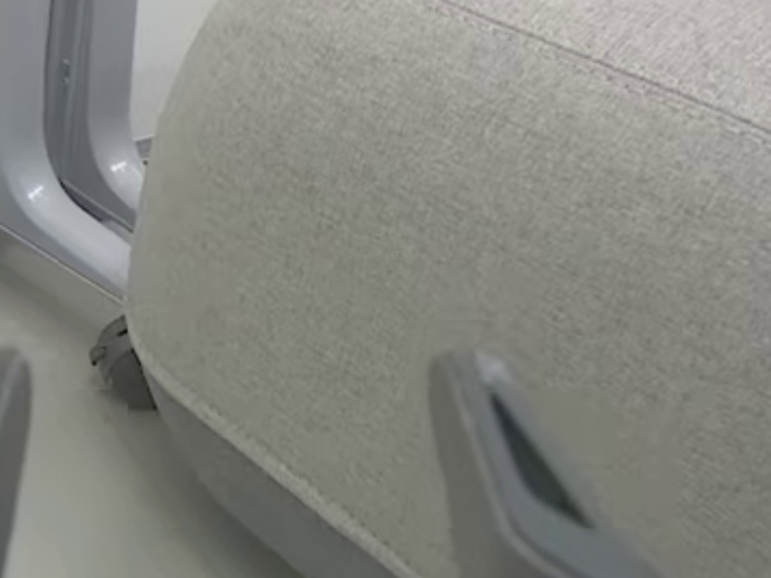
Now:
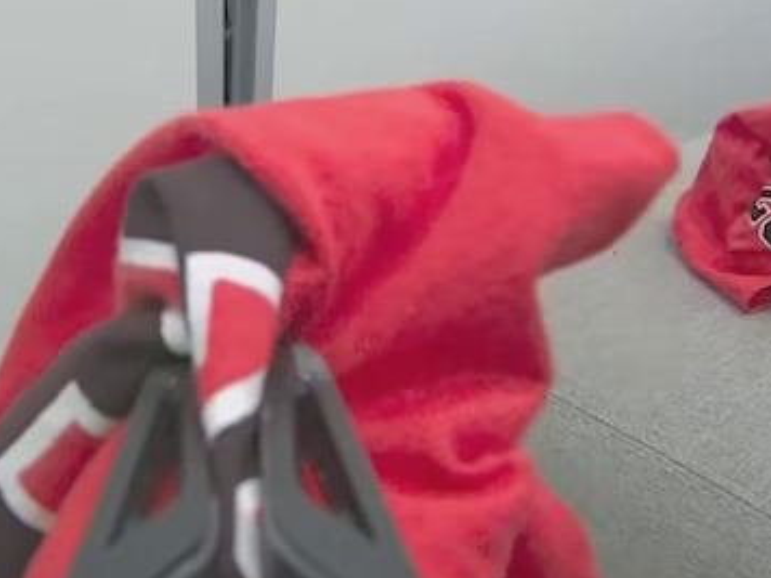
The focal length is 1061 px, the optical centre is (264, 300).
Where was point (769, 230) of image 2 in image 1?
out of view
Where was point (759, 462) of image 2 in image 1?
out of view
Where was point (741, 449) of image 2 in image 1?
out of view
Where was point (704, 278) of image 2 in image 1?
out of view
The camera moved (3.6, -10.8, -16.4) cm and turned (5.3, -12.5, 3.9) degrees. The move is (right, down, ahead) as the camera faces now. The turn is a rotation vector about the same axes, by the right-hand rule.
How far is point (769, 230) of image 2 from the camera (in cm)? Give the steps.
Match in image 1: out of view, so can't triangulate
Depth by eye ≈ 50.5 cm
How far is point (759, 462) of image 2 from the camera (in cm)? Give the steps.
Match in image 1: out of view, so can't triangulate
Depth by eye ≈ 43.7 cm
